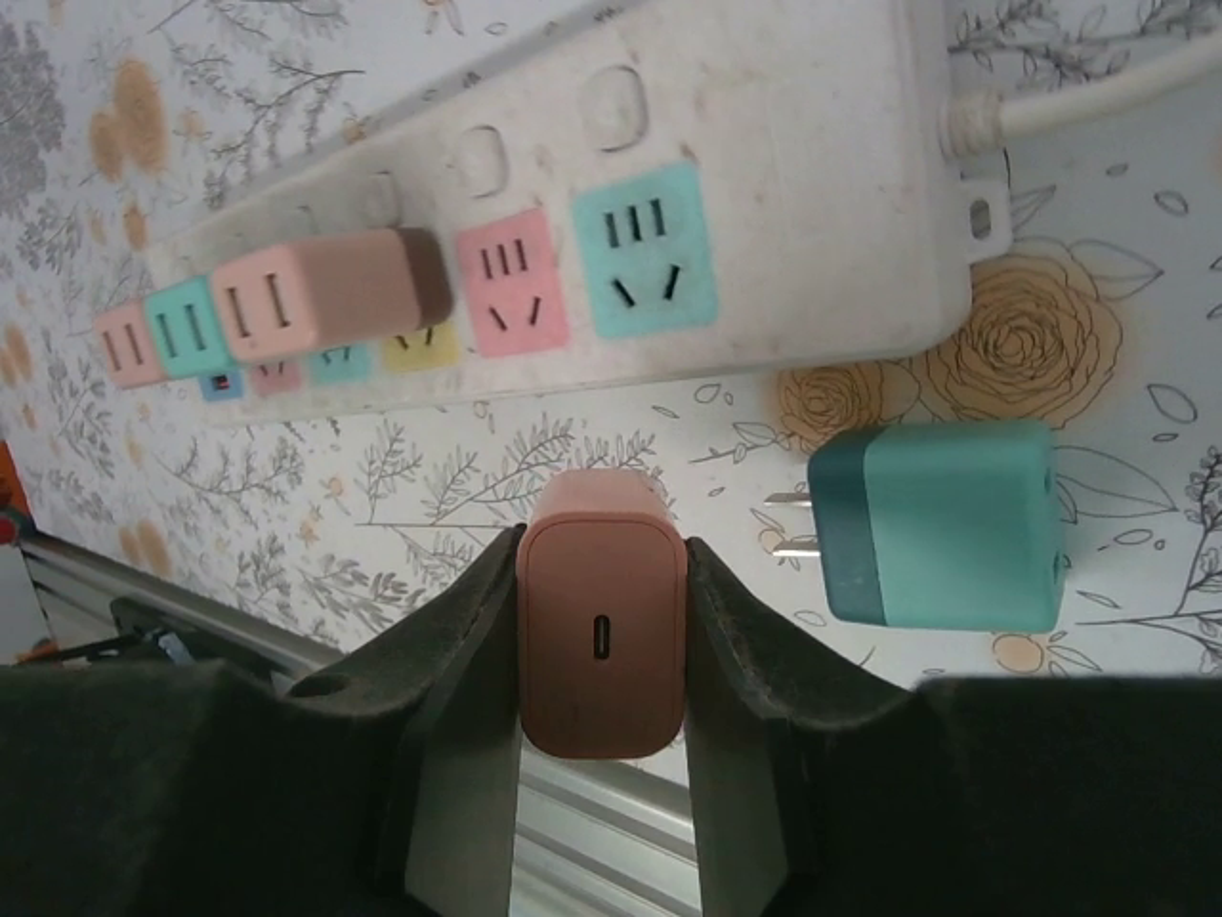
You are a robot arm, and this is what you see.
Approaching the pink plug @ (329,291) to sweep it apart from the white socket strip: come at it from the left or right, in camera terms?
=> right
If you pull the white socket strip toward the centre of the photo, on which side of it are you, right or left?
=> left
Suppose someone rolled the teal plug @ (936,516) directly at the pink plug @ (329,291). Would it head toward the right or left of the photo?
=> left
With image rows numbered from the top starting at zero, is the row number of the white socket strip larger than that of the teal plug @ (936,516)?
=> no
